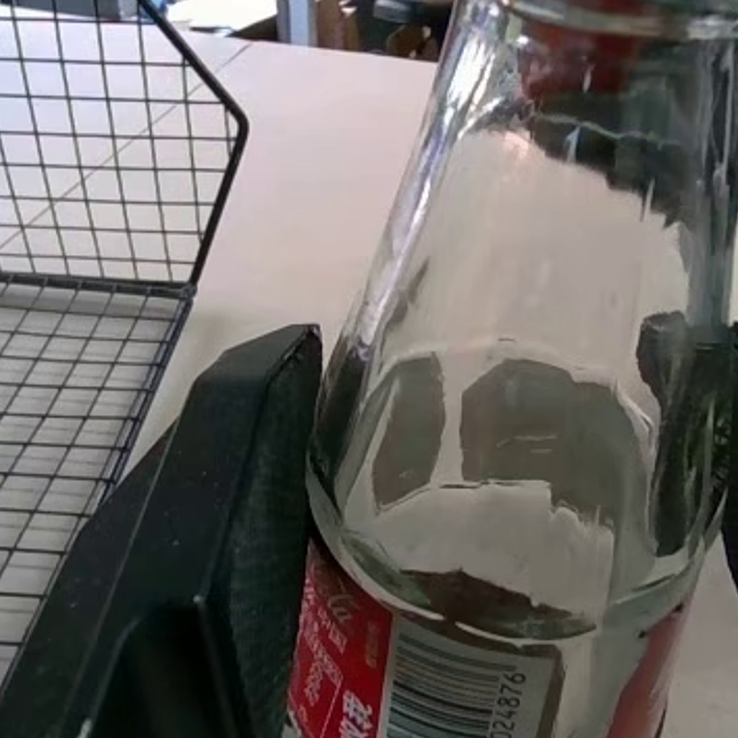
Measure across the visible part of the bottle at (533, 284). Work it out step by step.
True size: about 3.7 cm
Edges: (376, 253), (725, 323)
Size in the image = sqrt((725 - 376)^2 + (323 - 253)^2) = 356 px
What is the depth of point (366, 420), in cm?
8.7
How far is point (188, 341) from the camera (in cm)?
27.3
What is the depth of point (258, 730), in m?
0.07
